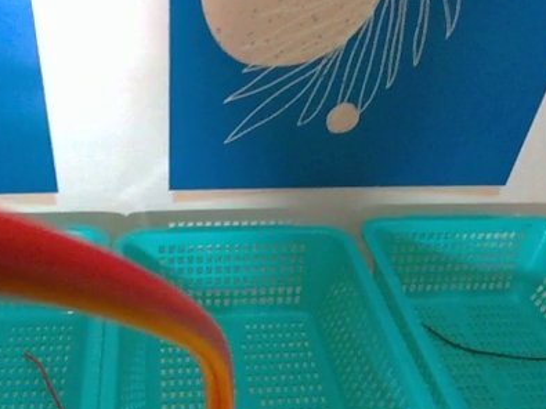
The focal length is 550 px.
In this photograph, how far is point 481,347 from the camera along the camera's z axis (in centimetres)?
63.6

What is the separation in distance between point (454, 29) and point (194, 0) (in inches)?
10.36

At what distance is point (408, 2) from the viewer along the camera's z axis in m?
0.557

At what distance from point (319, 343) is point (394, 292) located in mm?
113

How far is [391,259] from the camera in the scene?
0.670 metres

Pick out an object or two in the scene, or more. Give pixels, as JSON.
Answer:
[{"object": "red cable", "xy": [214, 383]}]

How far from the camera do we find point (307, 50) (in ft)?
1.844

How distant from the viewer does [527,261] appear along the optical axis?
27.89 inches

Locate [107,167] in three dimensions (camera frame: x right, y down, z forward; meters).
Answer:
(-0.182, -0.040, 0.585)

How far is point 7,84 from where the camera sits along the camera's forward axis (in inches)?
20.24

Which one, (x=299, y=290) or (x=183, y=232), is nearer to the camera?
(x=183, y=232)

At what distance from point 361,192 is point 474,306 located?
203 millimetres

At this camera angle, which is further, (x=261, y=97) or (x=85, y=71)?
(x=261, y=97)

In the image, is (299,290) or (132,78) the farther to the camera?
(299,290)

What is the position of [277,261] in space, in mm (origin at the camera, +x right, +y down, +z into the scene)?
(4, 66, 621)

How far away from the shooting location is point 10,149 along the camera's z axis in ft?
1.803

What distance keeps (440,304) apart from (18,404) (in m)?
0.500

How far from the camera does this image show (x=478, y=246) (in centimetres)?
69.2
